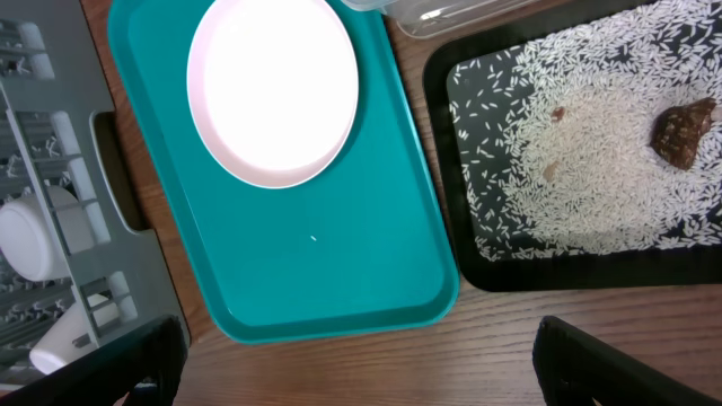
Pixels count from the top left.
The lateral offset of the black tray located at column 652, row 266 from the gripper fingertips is 21.1 cm right.
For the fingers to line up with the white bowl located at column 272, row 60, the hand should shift 8.3 cm left.
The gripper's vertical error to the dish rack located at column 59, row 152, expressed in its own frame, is 4.3 cm down.
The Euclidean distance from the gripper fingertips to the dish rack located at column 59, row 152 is 44.5 cm.
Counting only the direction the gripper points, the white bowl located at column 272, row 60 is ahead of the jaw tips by 29.5 cm.
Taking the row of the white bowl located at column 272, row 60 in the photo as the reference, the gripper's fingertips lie below it.
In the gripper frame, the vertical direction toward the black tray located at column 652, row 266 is down.
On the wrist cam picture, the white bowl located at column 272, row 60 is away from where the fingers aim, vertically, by 5.0 cm up.
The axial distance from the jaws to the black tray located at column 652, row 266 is 14.8 cm.
